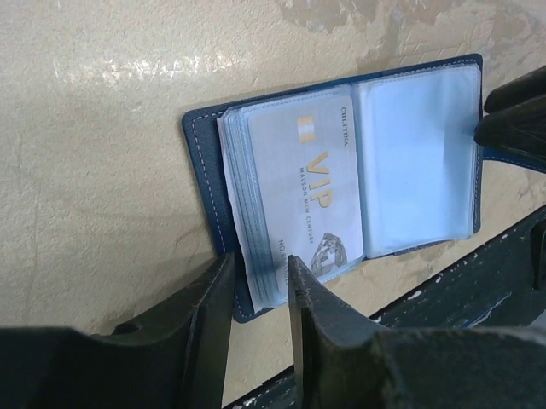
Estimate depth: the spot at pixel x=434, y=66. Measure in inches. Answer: 6.4 inches
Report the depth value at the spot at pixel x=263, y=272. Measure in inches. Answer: 6.1 inches
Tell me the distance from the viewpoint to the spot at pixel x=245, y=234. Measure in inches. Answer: 5.8 inches
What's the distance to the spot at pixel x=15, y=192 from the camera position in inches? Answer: 4.3 inches
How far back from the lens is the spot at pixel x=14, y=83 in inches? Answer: 4.0 inches
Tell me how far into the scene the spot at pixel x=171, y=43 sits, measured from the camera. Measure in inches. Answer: 4.8 inches
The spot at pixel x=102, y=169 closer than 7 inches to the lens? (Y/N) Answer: Y
